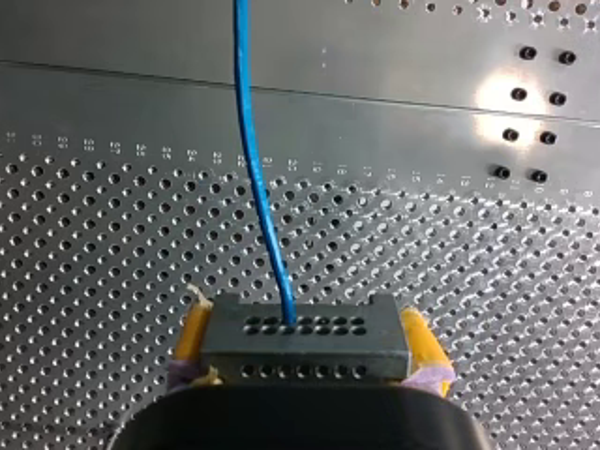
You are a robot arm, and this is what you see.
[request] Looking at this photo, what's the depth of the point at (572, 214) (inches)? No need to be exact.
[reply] It's roughly 18 inches from the lens.
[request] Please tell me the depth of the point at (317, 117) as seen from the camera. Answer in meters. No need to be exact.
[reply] About 0.44 meters.
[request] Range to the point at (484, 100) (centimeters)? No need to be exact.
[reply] I'd say 44 centimeters.
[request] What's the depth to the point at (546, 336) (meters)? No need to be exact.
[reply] I'd estimate 0.50 meters.
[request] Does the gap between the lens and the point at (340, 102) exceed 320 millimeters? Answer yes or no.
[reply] yes
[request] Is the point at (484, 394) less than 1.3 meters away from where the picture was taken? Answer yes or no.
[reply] yes
